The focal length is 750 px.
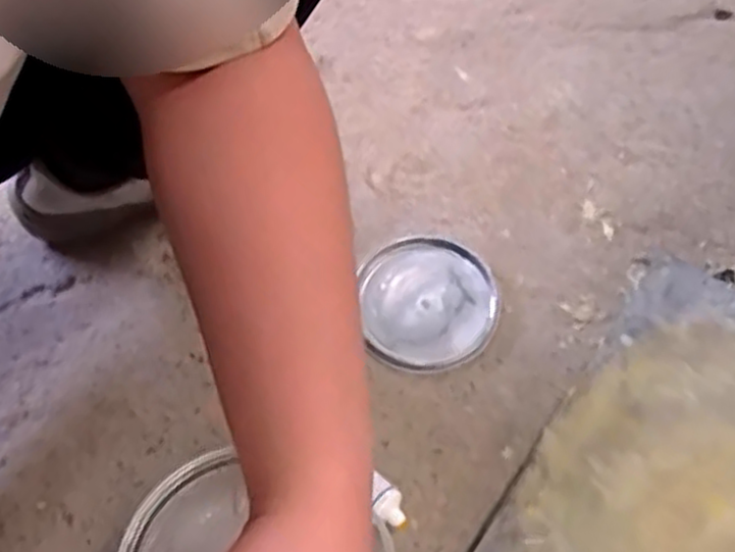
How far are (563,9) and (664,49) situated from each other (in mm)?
136

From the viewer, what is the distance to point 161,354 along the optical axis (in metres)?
0.709

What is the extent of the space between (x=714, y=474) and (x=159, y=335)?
0.510 metres

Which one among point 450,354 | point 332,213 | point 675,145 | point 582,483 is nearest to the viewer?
point 332,213

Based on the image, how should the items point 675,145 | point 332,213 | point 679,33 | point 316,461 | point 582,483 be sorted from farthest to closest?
point 679,33 → point 675,145 → point 582,483 → point 332,213 → point 316,461

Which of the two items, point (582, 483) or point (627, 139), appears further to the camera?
point (627, 139)

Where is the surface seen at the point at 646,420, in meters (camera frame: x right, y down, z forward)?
(0.244, 0.126, 0.654)

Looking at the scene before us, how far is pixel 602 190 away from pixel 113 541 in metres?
0.587

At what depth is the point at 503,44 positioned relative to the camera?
3.031 feet

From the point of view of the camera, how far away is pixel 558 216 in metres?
0.790

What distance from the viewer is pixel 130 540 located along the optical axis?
1.568 ft

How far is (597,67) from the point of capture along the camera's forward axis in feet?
2.997

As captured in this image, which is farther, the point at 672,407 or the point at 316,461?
the point at 672,407

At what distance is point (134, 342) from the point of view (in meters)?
0.718

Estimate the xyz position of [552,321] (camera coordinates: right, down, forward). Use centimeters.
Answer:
(17.7, 4.4, 71.9)

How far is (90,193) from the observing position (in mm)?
679

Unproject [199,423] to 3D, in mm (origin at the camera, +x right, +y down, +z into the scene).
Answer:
(-151, 132, 677)

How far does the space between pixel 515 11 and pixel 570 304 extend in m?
0.425

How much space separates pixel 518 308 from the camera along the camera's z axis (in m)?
0.725

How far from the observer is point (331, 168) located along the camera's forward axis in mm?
350

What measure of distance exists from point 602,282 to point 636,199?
4.60 inches

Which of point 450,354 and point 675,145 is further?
point 675,145

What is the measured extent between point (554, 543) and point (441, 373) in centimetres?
17.3
